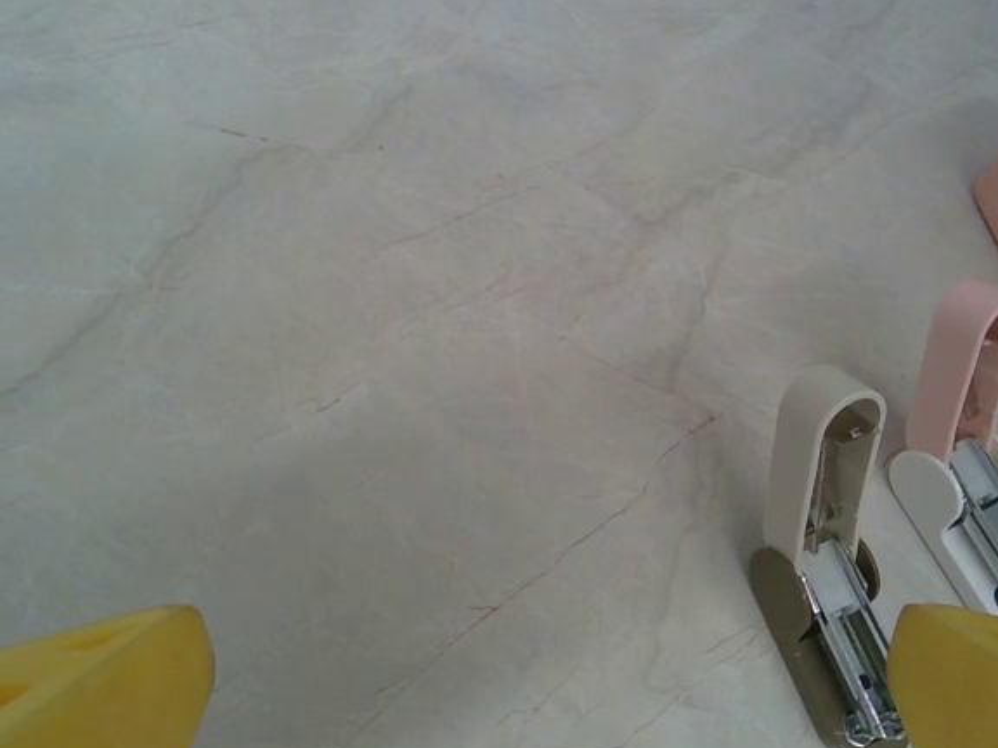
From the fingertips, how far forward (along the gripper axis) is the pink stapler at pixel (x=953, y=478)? 106 millimetres
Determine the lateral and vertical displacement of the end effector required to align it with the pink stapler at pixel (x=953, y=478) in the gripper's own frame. 126 millimetres right / 45 millimetres down
